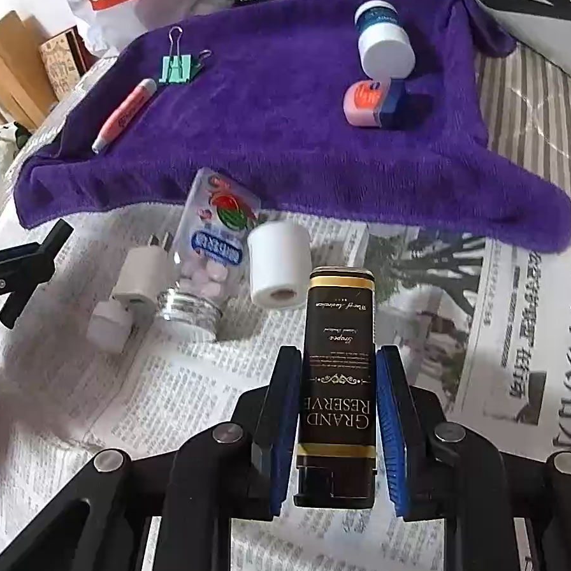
Operator: Is the white plug adapter at (139, 274) closer to the image's left edge than to its right edge?
Robot: yes
Operator: Does dragging the white plug adapter at (139, 274) rightward take it away from the middle of the image?
Robot: no
